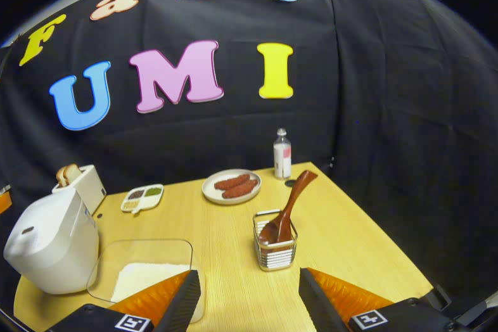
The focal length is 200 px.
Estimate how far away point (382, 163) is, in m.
0.767
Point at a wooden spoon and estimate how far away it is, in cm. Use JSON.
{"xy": [275, 233], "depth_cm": 38.2}
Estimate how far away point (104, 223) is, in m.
0.581
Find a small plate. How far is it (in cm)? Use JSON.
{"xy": [213, 194], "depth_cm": 68.5}
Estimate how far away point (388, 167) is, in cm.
74.0
